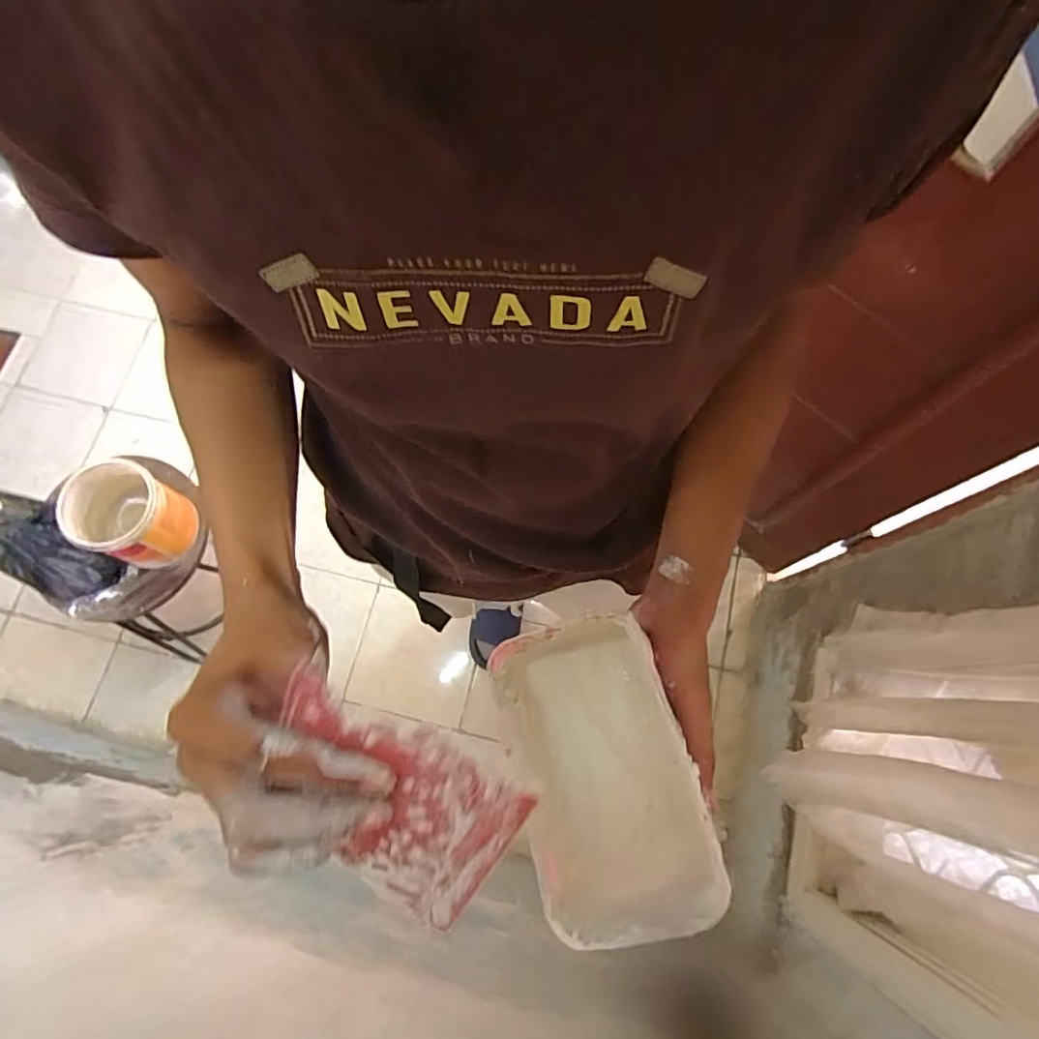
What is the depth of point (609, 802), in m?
0.355
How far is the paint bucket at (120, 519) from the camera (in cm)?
104.5
